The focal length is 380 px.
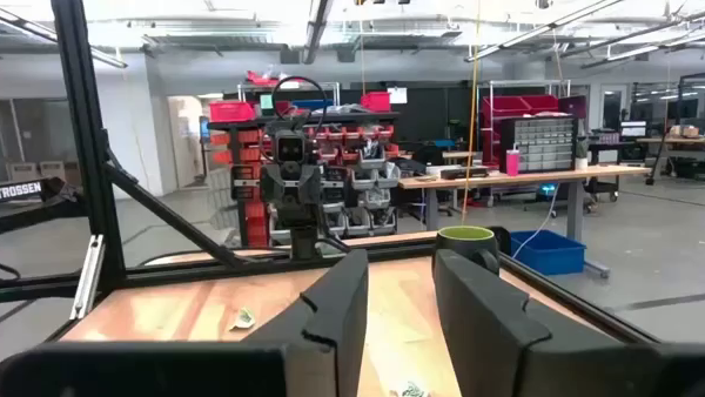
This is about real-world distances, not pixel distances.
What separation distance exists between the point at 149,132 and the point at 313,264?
17.179ft

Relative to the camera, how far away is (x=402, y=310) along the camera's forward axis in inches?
22.35

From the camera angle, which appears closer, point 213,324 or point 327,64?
point 213,324

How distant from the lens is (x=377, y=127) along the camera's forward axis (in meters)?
2.347

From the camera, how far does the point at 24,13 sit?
13.817 ft

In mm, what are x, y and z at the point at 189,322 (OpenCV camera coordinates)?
(-243, 185, 570)

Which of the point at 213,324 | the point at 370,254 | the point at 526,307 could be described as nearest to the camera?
the point at 526,307

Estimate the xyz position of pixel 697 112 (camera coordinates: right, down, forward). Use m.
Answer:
(4.730, -1.185, 5.034)

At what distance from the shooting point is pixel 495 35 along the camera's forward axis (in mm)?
5295

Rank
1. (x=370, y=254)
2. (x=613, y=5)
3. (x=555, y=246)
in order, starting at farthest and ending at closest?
(x=613, y=5) → (x=555, y=246) → (x=370, y=254)

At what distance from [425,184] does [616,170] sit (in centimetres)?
139.0

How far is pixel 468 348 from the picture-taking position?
0.261 ft

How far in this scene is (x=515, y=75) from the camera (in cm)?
549.0

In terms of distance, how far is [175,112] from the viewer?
5.305 meters

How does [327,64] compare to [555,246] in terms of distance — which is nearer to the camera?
[555,246]

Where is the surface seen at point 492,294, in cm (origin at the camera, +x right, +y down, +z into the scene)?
(2.8, 1.9, 7.5)

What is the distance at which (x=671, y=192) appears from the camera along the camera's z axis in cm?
506.7

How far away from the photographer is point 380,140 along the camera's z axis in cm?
234.8

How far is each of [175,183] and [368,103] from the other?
12.799 ft

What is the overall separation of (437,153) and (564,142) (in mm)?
1518

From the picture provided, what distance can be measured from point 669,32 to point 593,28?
106.3 centimetres

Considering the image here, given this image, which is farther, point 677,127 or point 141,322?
point 677,127

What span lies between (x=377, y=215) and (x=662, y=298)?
1819 millimetres
